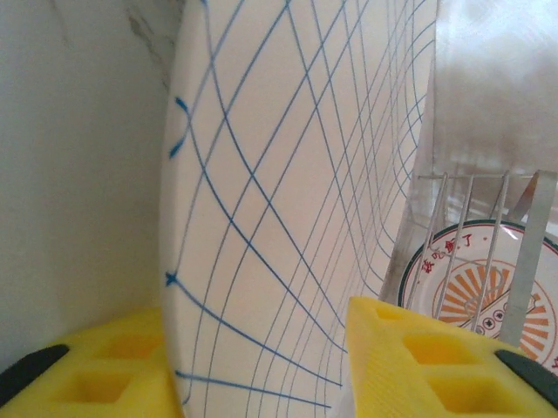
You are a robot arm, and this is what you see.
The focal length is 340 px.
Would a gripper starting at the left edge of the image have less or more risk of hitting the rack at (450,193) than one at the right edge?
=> Less
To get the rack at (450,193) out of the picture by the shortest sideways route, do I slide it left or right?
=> Right
